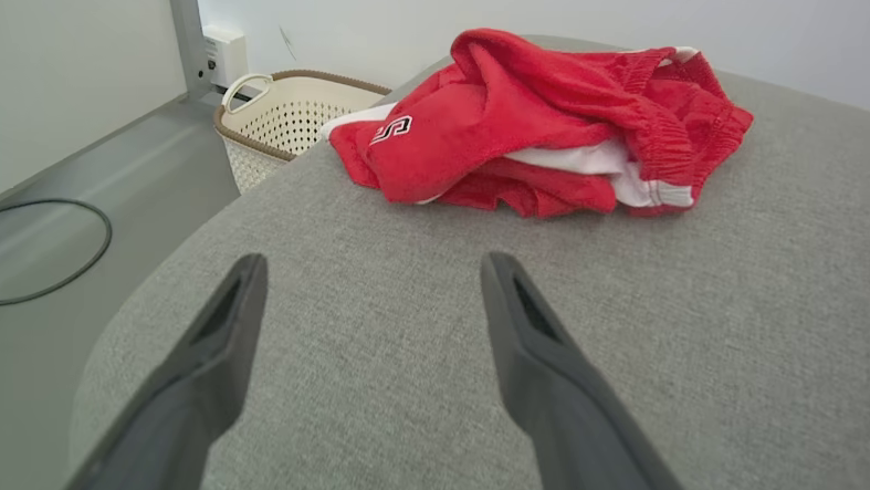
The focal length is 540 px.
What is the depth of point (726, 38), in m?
0.545
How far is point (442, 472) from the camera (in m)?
0.178
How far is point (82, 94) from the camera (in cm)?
71.7
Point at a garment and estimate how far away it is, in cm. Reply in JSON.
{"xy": [544, 123], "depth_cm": 22.1}
